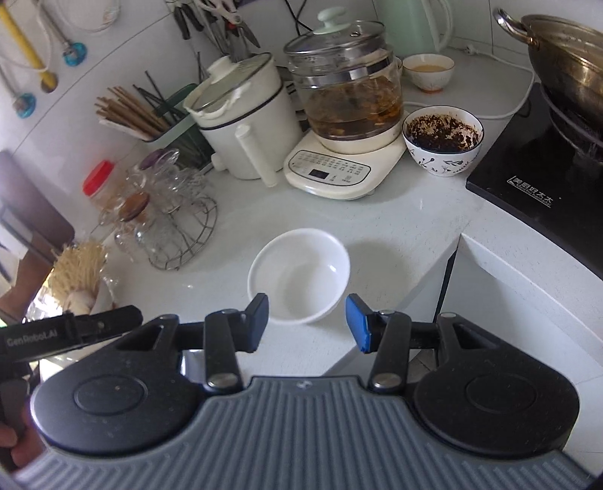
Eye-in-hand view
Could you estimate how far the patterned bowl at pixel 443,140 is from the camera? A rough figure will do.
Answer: 39 centimeters.
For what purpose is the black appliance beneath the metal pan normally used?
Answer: Heating and cooking food
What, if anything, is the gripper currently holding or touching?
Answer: The gripper is not holding or touching anything.
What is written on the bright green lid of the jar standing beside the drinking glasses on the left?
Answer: The jar's lid is red, not green.
